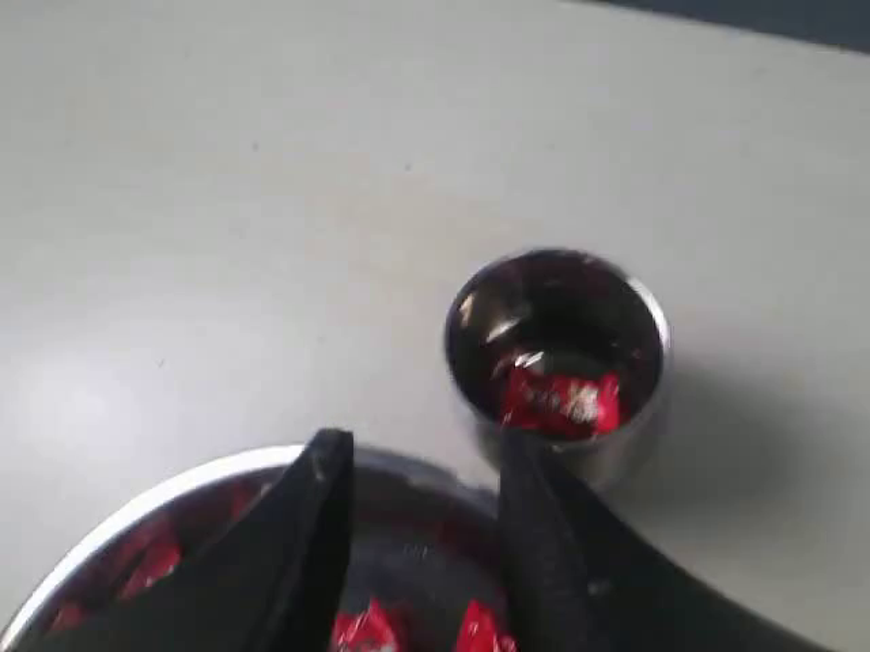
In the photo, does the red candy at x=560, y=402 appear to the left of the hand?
No.
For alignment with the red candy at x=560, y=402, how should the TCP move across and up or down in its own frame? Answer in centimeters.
Right: 4.5 cm, then down: 4.2 cm.
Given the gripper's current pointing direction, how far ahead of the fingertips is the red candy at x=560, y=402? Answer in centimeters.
10.1 cm.
